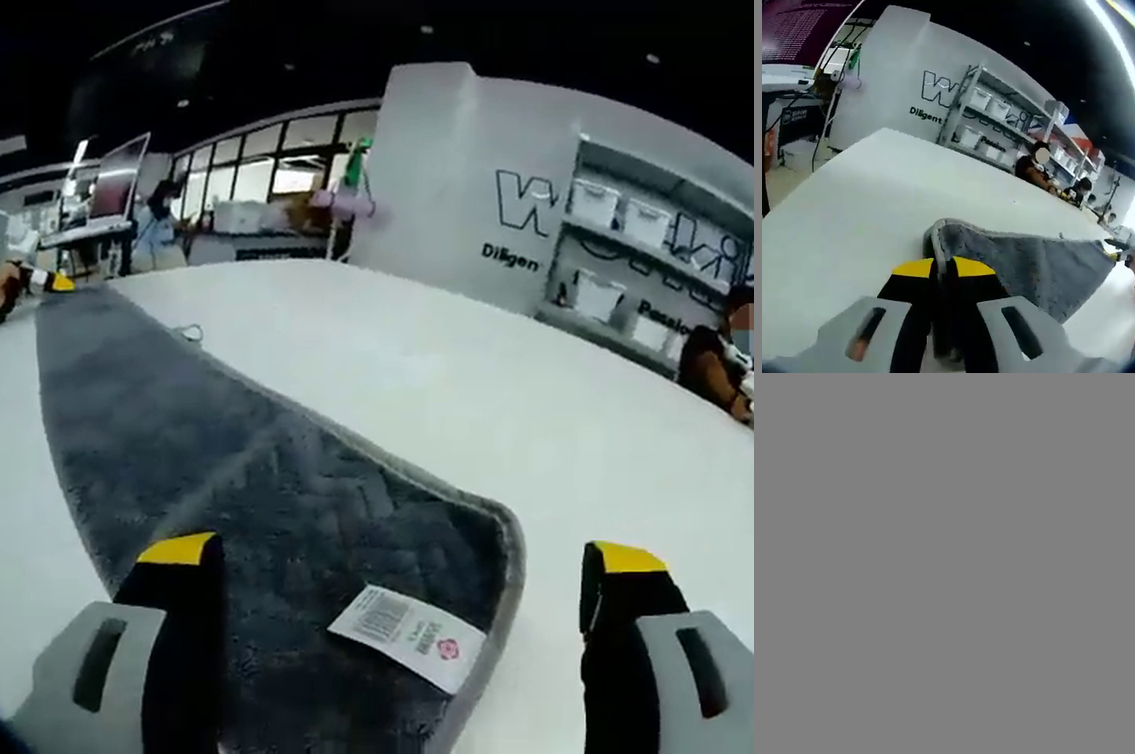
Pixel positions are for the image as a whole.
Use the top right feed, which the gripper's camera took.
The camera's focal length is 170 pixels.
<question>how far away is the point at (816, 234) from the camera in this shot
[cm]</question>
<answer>11.0 centimeters</answer>
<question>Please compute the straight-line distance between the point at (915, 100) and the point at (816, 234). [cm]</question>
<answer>254.8 centimeters</answer>
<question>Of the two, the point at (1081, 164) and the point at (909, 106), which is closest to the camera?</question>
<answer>the point at (909, 106)</answer>
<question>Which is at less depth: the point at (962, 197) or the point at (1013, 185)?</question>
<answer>the point at (962, 197)</answer>
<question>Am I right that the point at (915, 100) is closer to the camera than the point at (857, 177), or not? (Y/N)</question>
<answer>N</answer>
